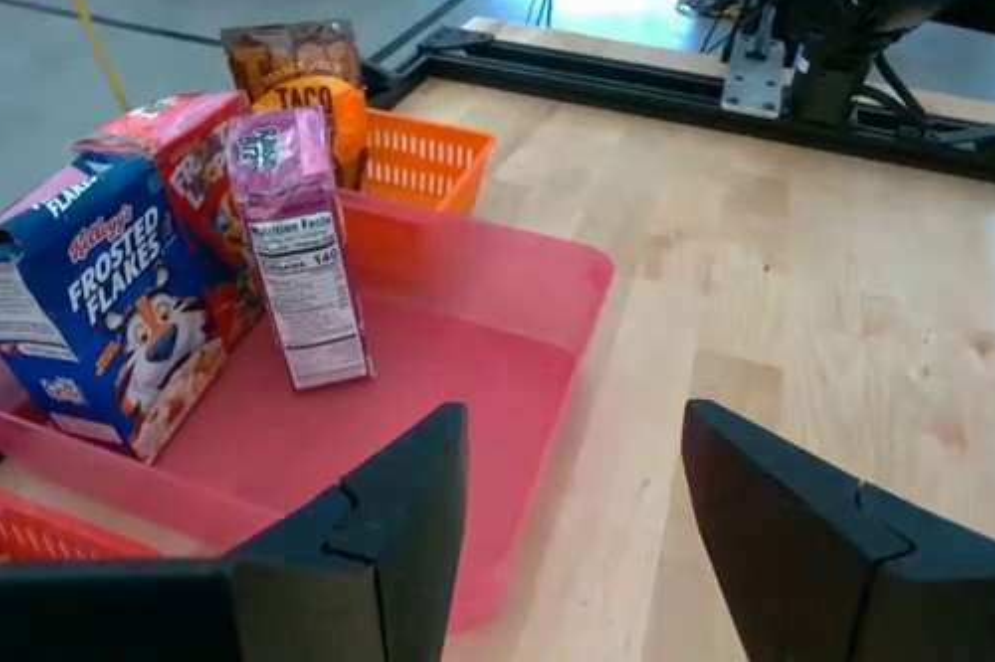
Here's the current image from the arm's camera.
What is the up/down distance the TCP must travel in the tool frame to align with the red carton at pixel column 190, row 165 (centimeters)?
Answer: 1.8 cm up
Please find the distance between the purple packet and the gripper's fingertips.
A: 18.6 cm
B: 10.1 cm
Answer: A
Report the distance the red carton lies ahead of the fingertips along the gripper's heading.
A: 19.9 cm
B: 36.4 cm
Answer: A
Where is the red carton left-right relative to the gripper fingers, and how far?
A: 15.7 cm to the left
B: 15.7 cm to the right
Answer: A
